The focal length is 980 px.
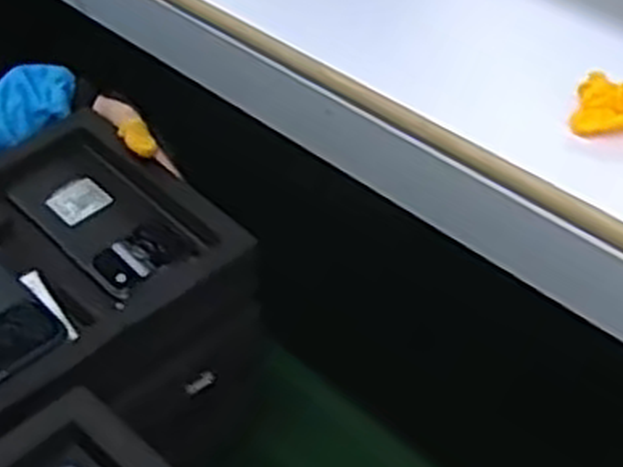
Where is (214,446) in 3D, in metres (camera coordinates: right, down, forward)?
(-0.080, 0.172, 0.828)

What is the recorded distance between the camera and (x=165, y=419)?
773 millimetres

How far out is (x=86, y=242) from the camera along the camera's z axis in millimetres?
762

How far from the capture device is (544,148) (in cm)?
129.4

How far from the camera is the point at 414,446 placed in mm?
885

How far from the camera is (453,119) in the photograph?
1295mm

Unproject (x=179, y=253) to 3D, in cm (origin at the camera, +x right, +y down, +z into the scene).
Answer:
(-10.2, 1.3, 76.1)

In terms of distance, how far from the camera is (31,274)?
2.440 ft

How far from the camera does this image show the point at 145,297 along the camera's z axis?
0.731 m

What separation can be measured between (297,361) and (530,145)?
55.2cm

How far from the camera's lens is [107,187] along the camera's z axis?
80.0 cm

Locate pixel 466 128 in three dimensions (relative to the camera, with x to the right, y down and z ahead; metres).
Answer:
(0.206, -0.143, 1.298)

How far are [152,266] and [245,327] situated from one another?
0.092 meters

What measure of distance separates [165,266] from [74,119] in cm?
17.6

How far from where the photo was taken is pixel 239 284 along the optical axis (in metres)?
0.758
